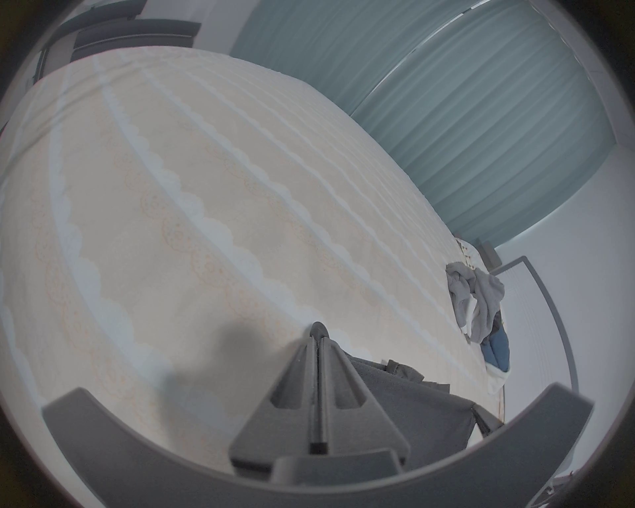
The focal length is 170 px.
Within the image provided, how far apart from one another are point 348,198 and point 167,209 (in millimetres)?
210

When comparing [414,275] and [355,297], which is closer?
[355,297]

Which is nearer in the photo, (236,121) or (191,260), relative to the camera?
(191,260)

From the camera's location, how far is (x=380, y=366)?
0.126 metres

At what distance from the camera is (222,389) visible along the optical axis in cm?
6.5

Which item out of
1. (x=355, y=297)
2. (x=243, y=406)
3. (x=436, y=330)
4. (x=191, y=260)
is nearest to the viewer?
(x=243, y=406)

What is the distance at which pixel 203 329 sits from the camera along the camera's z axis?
0.075m

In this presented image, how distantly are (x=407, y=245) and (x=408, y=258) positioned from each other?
0.115 feet

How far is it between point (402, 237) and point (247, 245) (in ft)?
0.891

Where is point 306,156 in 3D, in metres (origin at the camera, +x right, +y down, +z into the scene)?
(-0.014, -0.138, 0.223)

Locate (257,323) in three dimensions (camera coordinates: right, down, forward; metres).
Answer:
(-0.034, 0.041, 0.094)

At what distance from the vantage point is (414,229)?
37.4 centimetres

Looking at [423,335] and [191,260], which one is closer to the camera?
[191,260]

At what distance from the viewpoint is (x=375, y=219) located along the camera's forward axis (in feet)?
0.838

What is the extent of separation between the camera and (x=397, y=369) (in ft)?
0.398

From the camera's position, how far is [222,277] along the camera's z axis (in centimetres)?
9.4

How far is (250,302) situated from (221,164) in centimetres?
12.2

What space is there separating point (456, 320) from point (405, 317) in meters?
0.251

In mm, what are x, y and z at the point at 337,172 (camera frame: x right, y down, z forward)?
(33, -131, 256)

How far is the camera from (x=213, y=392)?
6.2cm

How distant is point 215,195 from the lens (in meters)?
0.115

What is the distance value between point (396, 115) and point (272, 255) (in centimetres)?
150.4

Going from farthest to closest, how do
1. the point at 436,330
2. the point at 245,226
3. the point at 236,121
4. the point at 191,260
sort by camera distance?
1. the point at 436,330
2. the point at 236,121
3. the point at 245,226
4. the point at 191,260
